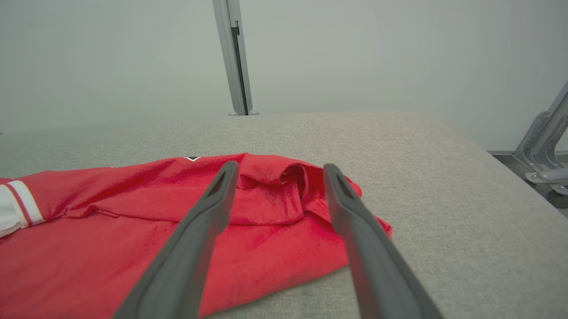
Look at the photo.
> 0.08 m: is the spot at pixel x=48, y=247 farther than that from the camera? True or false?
true
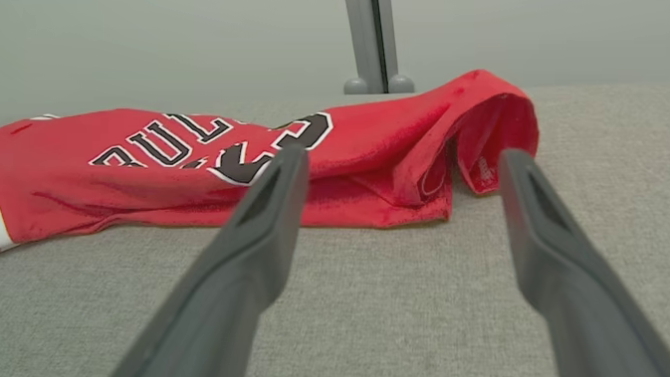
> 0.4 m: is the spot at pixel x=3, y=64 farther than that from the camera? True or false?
true
